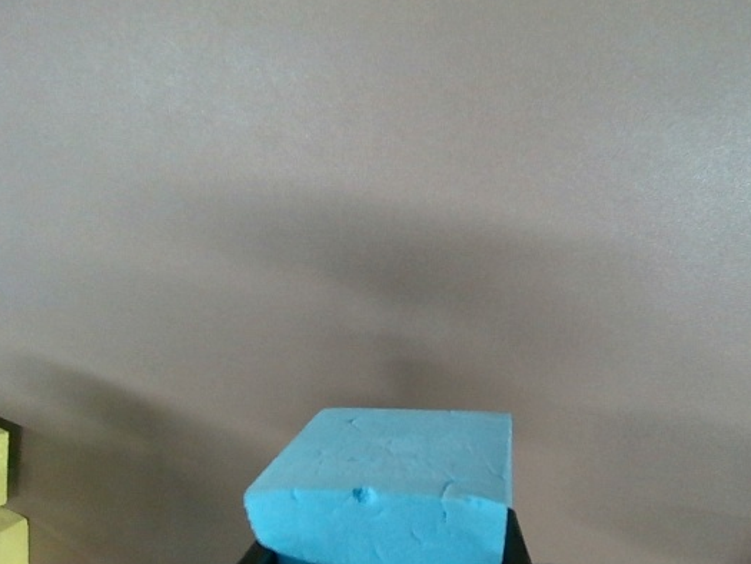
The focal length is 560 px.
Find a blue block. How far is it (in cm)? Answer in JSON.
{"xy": [381, 507], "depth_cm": 11.9}
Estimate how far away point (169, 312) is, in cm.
34.3
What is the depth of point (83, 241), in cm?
35.2
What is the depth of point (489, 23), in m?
0.263
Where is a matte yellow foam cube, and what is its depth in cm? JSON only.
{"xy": [0, 548], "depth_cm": 39.8}
